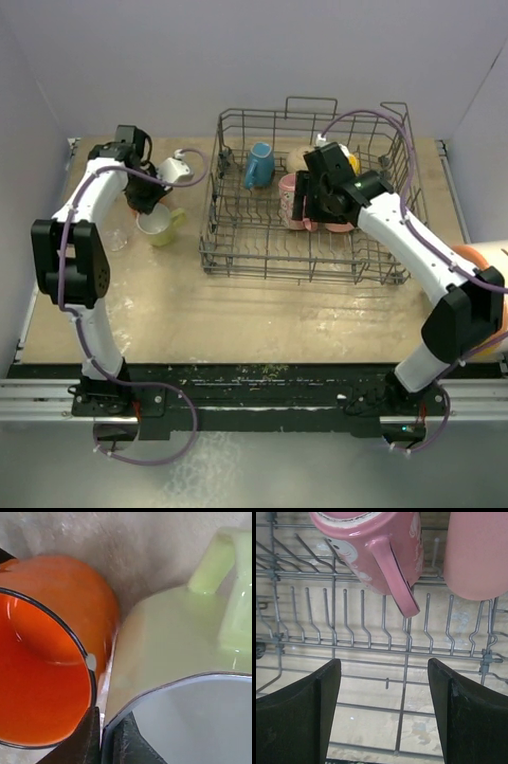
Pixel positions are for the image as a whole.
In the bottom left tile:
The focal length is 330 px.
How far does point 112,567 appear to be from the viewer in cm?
21.3

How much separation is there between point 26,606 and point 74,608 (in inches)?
3.32

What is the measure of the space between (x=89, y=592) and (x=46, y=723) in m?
0.075

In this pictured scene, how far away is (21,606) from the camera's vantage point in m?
0.226

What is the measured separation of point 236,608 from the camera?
0.346 feet

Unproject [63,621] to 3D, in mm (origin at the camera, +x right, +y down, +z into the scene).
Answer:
(-26, -7, 138)

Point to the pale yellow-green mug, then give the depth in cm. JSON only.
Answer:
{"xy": [219, 698], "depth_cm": 16.6}

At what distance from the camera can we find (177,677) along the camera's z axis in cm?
10.5

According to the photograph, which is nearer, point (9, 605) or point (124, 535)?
point (124, 535)

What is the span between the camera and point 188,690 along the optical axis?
0.172 m

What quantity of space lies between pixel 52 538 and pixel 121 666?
0.111m

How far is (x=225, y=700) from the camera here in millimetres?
164

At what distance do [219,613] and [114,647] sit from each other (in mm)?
66

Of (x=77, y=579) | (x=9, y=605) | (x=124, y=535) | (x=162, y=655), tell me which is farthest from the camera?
(x=9, y=605)

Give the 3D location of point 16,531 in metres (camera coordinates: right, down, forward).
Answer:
(-0.069, -0.067, 0.213)

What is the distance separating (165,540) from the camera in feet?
0.660

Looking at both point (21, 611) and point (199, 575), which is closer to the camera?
point (199, 575)

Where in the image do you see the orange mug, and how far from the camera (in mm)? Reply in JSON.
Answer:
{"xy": [15, 665], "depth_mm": 214}

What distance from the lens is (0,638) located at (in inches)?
8.41
